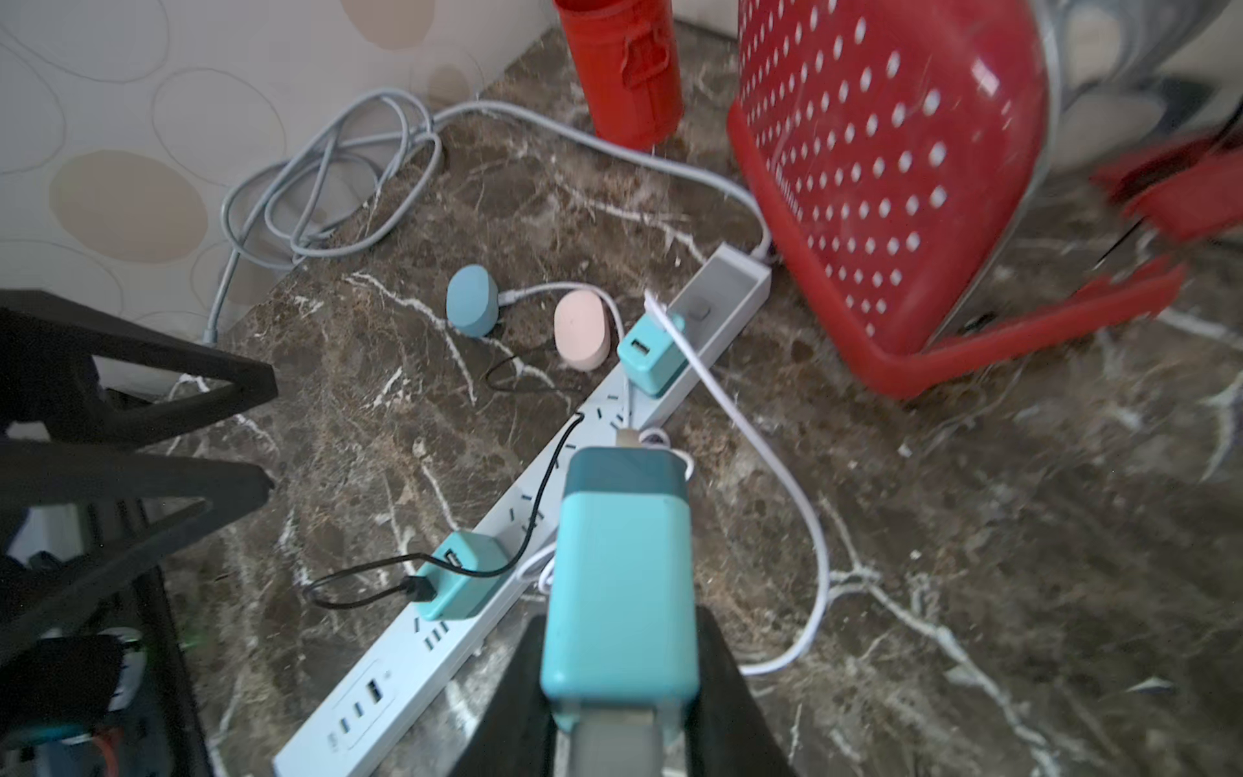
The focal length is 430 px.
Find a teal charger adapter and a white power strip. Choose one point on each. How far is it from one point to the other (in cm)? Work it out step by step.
Teal charger adapter: at (649, 354), depth ≈ 25.0 cm
White power strip: at (416, 656), depth ≈ 26.5 cm
Offset in the image plane ≈ 22.2 cm
Depth offset = 26.5 - 25.0 = 1.5 cm
Distance = √(offset in the image plane² + depth offset²) = √(22.2² + 1.5²) = 22.3 cm
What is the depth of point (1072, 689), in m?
0.212
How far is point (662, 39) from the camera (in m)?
0.348
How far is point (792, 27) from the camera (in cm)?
22.9
